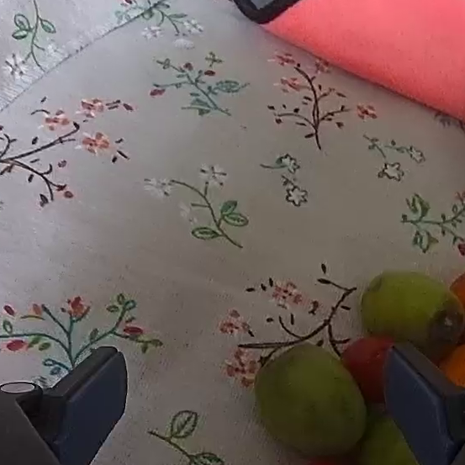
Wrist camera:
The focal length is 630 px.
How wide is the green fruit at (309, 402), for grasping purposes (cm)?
About 2.8 centimetres

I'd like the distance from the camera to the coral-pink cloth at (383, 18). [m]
About 0.289 metres

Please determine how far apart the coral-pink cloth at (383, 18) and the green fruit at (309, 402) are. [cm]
About 19.4 centimetres

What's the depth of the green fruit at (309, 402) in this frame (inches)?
About 6.6 inches

